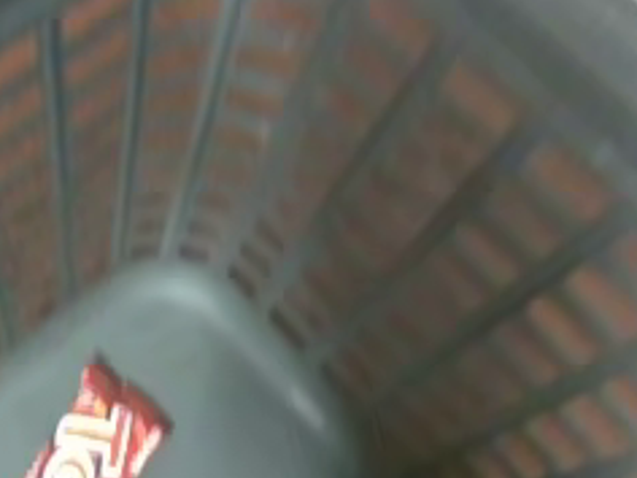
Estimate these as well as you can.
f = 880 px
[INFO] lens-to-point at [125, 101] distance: 31 centimeters.
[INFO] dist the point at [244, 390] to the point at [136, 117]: 17 centimeters.
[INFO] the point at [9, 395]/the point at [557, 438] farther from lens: The point at [9, 395].
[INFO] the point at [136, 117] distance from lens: 32 centimeters.
